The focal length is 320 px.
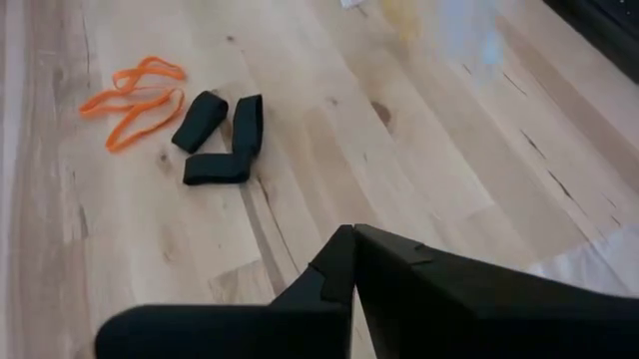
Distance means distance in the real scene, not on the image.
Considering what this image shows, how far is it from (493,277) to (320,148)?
21.6 cm

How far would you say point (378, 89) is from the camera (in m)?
0.29

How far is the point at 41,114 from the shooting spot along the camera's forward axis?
0.951 feet

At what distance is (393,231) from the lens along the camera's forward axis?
0.23 meters

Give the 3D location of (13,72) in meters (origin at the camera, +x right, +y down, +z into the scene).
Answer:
(-0.300, -0.107, 0.313)

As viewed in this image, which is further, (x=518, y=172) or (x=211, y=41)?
(x=211, y=41)

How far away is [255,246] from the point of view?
23.2 cm

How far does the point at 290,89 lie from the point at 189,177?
0.12 m

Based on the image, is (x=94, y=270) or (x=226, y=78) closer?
(x=94, y=270)

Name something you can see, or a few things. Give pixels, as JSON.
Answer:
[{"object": "wide black rubber bands", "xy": [243, 132]}, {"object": "thin orange rubber bands", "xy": [135, 95]}]

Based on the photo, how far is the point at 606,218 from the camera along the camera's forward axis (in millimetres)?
234

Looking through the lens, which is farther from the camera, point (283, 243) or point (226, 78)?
point (226, 78)

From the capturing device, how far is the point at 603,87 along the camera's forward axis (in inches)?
11.30

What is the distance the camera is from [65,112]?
0.29m

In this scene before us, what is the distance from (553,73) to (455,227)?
0.615 feet

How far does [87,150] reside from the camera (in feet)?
0.89

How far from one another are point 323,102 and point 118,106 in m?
0.18

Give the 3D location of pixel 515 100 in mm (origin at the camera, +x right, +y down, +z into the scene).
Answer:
(171, -72, 283)
